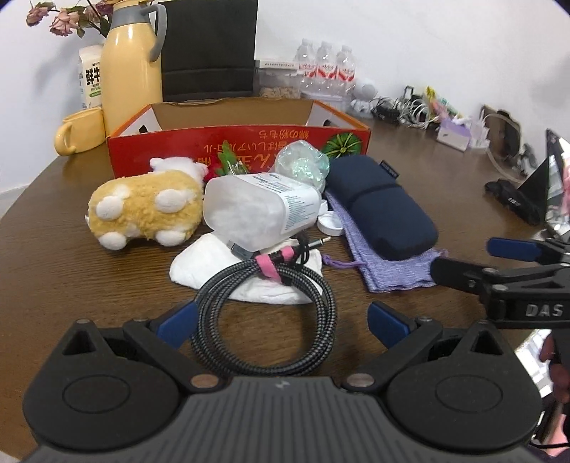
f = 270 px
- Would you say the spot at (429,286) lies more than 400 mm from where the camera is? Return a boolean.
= False
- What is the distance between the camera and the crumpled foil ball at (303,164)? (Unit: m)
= 0.249
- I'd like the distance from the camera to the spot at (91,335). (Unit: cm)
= 7.1
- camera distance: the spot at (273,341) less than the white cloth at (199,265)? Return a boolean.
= True
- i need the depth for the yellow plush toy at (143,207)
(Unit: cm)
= 18.3
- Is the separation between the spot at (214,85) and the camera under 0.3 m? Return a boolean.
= False
